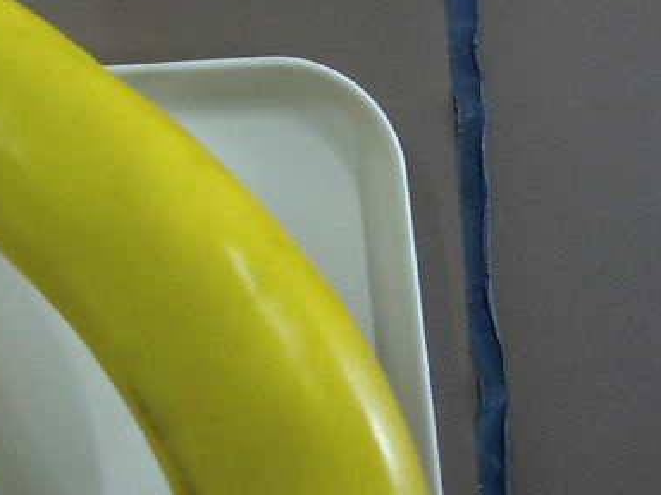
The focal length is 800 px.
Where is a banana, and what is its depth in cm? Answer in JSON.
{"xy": [245, 370], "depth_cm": 11.3}
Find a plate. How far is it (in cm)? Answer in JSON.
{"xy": [69, 471], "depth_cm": 21.1}
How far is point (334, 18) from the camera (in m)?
0.240
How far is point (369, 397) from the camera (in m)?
0.117
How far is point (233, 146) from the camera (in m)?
0.228
